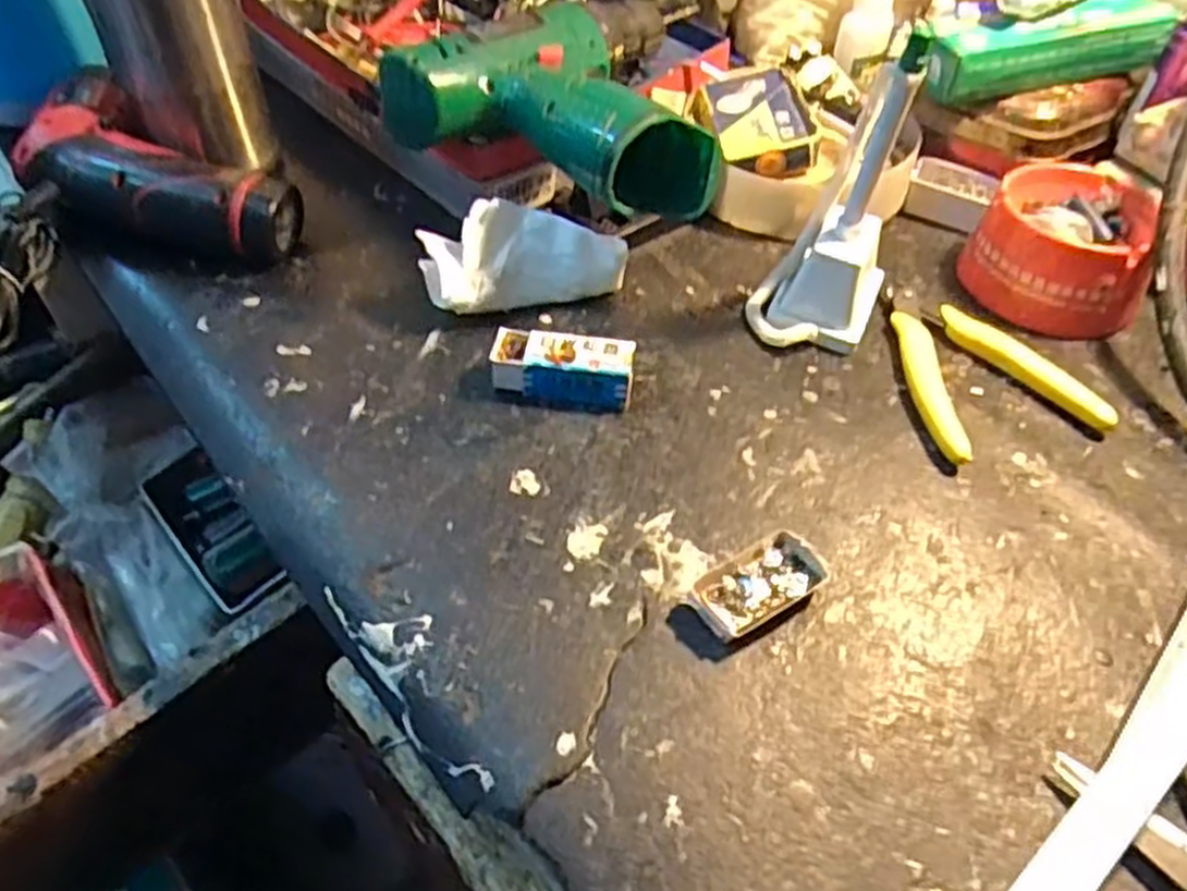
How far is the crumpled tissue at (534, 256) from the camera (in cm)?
41.1
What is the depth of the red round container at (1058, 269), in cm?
43.5
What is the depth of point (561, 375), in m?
0.370
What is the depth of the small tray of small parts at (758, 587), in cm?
31.7
